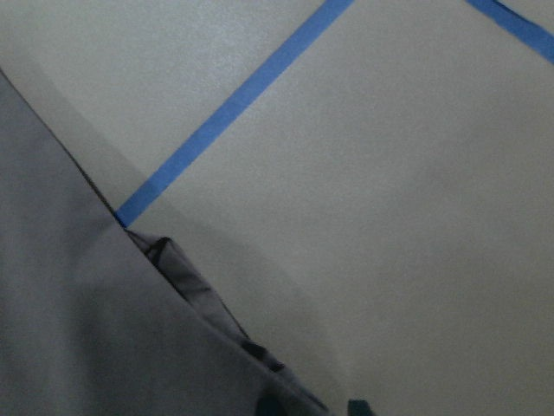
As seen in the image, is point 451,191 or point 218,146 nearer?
point 451,191

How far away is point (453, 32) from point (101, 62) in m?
0.170

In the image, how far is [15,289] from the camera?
17.7 cm

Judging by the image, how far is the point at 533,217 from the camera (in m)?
0.156

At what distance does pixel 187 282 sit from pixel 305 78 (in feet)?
0.346

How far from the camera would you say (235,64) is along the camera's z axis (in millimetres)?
191

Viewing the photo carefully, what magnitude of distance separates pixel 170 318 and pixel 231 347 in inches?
1.10

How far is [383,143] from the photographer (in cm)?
17.2

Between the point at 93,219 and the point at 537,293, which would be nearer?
the point at 537,293

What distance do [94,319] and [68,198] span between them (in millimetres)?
55

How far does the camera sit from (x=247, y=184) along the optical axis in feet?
0.591

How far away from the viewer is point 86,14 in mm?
213

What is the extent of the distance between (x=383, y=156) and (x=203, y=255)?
0.089 meters

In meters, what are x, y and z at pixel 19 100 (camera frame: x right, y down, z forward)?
(-0.133, -0.054, 0.204)

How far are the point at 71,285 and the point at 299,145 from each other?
0.114 m

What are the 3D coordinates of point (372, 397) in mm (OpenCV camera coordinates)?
(37, 74, 156)

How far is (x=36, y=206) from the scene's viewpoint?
182mm

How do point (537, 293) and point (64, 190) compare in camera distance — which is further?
point (64, 190)

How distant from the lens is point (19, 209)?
0.184m

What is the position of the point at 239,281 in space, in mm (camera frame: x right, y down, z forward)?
(-17, 32, 173)

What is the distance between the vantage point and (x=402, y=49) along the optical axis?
0.177m
